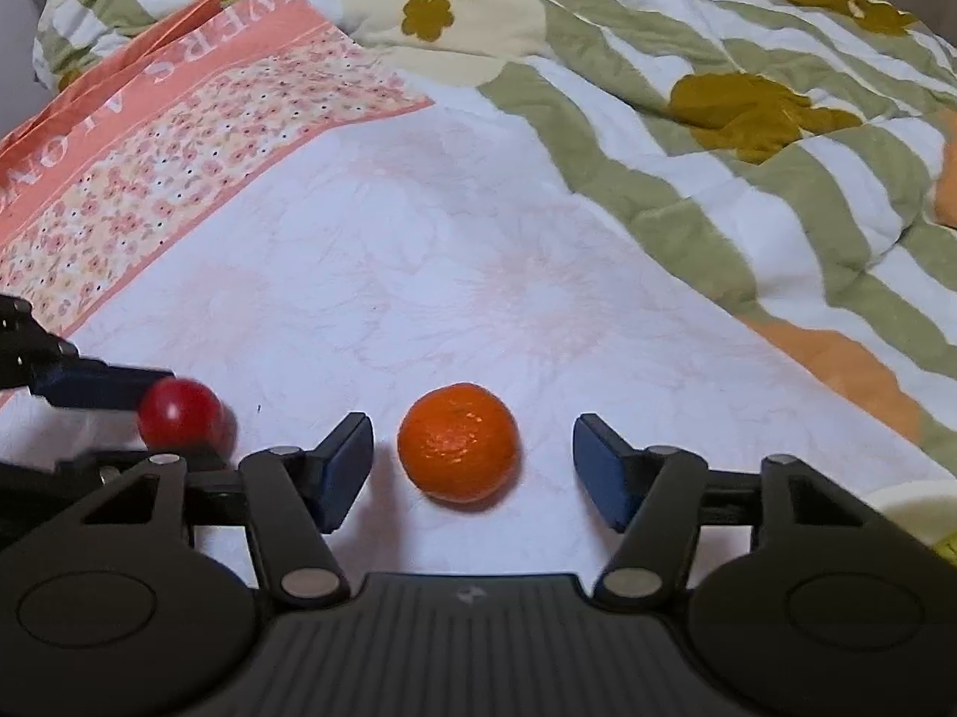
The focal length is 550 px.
Query: Quick one: depth of the red cherry-like fruit near [181, 414] in inches? Tell me briefly.
Result: 6.4 in from the camera.
Query: Tell me the distance from the viewpoint to the tangerine near [459, 434]. In inches, please. Answer in a sentence.
Result: I'd say 5.9 in.
Query: Give me the width of the tangerine near [459, 434], please. In inches, please. Tell me briefly.
Result: Approximately 1.4 in.
Query: Measure the straight-line distance from the red cherry-like fruit near [181, 414] to the bowl near [912, 504]. In inches, please. Tell me briefly.
Result: Close to 9.4 in.
